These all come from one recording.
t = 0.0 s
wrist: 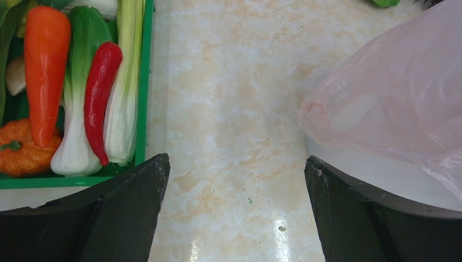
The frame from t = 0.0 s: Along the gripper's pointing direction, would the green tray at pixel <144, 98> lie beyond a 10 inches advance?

No.

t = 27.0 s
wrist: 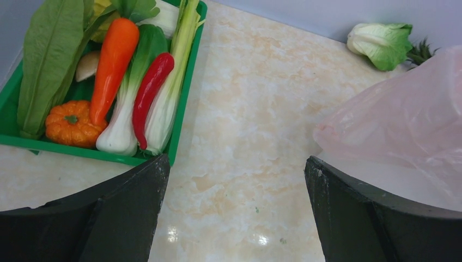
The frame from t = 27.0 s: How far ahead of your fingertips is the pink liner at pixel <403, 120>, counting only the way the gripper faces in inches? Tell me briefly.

Close to 3.8 inches.

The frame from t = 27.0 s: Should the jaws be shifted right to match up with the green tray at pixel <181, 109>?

No.

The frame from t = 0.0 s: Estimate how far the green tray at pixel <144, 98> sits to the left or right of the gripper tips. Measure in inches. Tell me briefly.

Close to 5.0 inches to the left.

